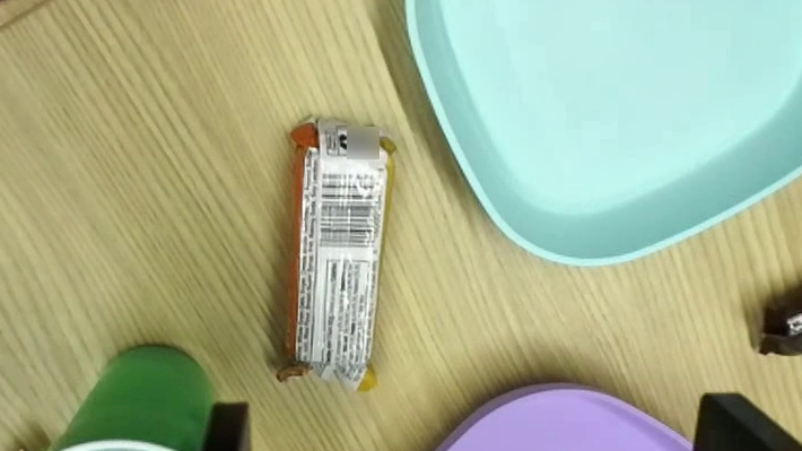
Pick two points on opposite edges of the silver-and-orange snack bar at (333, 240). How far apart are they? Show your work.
True span ~ 11.7 cm
Edge pixels: (321, 377), (345, 122)
Apparent span = sqrt((345 - 321)**2 + (377 - 122)**2) = 256 px
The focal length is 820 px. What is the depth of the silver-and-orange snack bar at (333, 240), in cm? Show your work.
Depth = focal length * true span / apparent span = 820 * 11.7 / 256 = 37.5 cm
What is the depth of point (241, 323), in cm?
40.0
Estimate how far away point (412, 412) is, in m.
0.428
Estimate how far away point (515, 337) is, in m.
0.416
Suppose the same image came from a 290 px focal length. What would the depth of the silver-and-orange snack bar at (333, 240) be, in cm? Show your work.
Depth = focal length * true span / apparent span = 290 * 11.7 / 256 = 13.3 cm
